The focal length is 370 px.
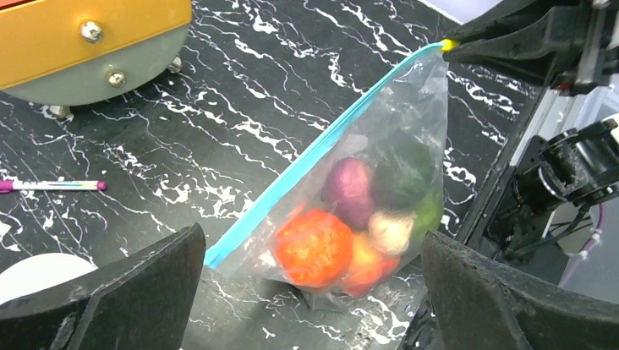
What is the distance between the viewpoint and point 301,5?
0.615m

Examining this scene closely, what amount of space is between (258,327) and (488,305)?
0.358 metres

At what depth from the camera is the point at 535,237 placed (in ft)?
1.577

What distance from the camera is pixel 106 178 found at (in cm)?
45.2

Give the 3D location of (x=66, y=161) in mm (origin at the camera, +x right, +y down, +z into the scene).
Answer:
(-301, -16, 455)

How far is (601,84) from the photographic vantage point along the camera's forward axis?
192mm

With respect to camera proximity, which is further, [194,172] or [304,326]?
[194,172]

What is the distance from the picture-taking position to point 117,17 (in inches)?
15.21

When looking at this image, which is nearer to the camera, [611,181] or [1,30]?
[1,30]

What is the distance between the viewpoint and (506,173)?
20.55 inches

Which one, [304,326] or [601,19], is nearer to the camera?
[601,19]

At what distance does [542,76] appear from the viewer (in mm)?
253

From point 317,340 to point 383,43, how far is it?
0.461 meters

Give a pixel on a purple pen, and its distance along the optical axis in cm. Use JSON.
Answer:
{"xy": [39, 186], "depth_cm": 43.1}

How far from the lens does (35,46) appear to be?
362 mm

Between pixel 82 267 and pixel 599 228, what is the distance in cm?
62.3

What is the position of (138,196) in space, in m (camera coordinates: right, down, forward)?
(-0.209, 0.027, 0.447)

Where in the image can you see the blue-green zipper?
(319, 147)

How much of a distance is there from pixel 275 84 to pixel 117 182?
0.250m
